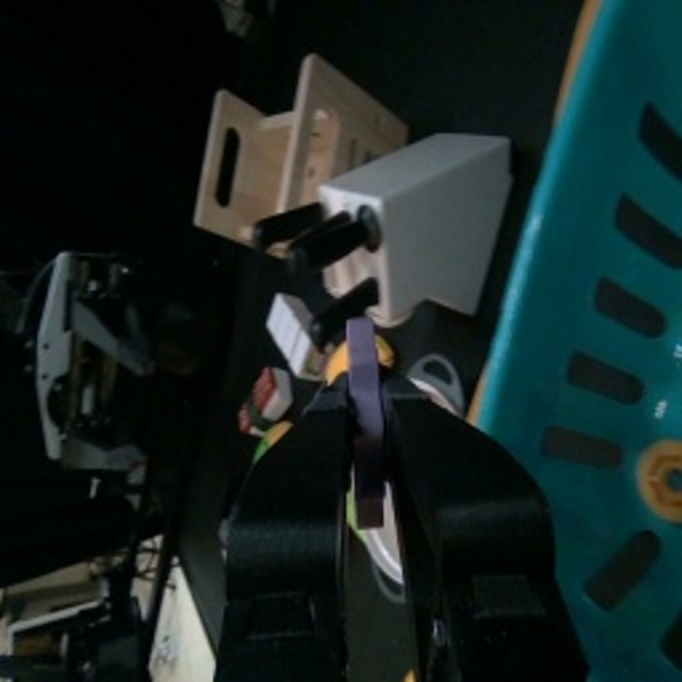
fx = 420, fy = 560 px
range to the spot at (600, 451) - 23 centimeters
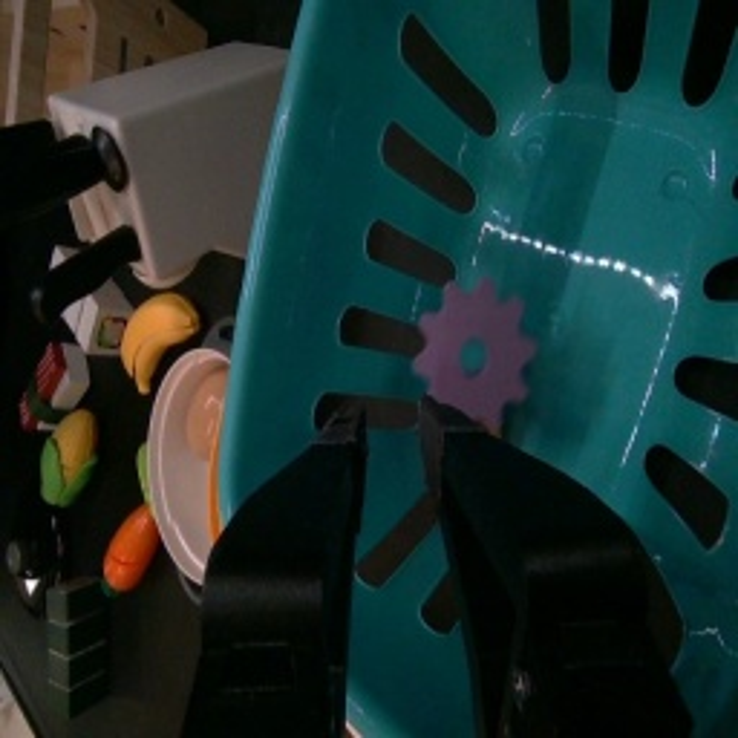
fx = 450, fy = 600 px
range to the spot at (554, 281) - 22 centimeters
